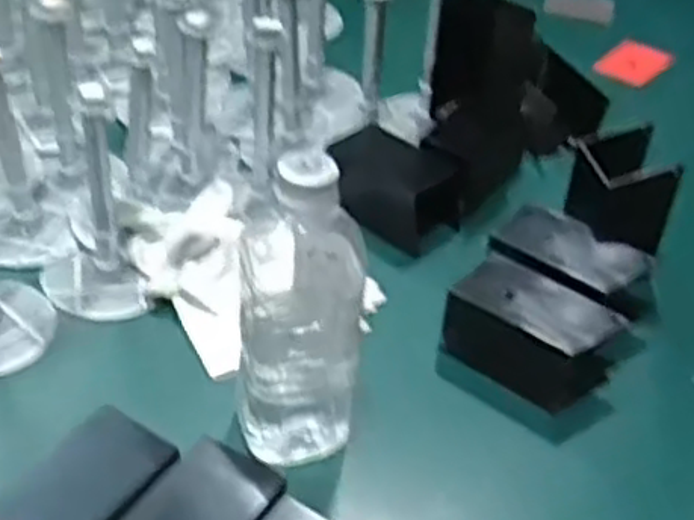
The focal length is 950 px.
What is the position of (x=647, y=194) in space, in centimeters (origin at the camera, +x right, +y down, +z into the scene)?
(21.0, -4.6, 68.2)

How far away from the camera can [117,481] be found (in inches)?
19.09

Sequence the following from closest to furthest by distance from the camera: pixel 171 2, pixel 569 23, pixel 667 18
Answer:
1. pixel 171 2
2. pixel 569 23
3. pixel 667 18

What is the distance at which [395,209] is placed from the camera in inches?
29.21

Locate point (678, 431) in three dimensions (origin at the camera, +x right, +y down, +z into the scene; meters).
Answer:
(0.215, 0.112, 0.626)

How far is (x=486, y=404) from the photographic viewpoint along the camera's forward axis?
0.631 m

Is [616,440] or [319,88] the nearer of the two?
[616,440]

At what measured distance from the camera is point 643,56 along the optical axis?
100.9 centimetres

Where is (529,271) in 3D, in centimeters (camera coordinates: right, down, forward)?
(12.0, 0.8, 63.6)

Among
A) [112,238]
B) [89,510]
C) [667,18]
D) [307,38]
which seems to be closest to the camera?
[89,510]

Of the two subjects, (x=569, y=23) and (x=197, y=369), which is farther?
(x=569, y=23)

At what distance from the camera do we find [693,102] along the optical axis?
3.125ft

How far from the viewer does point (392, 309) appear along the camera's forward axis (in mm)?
693

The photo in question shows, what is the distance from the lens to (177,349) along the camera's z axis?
64.2 centimetres

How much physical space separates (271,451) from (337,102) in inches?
16.93

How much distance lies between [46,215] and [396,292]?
0.912 ft

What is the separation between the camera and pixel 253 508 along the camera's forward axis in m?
0.480

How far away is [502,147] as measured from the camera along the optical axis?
79.1 centimetres

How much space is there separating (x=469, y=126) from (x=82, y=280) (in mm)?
328

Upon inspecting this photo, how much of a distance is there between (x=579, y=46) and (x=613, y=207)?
0.492 m

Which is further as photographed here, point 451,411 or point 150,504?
point 451,411

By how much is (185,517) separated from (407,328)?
0.255 metres

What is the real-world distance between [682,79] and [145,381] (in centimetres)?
67.9
